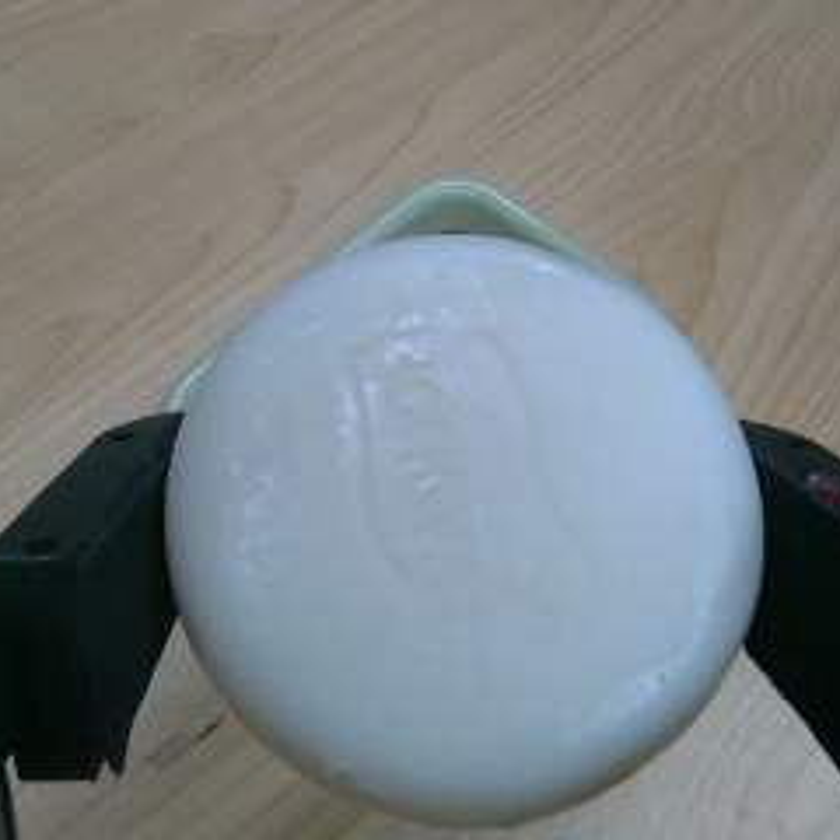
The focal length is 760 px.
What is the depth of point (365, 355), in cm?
8.0
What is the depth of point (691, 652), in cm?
7.1
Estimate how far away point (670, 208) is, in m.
0.262
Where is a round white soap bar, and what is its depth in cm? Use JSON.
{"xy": [467, 516], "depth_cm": 7.4}
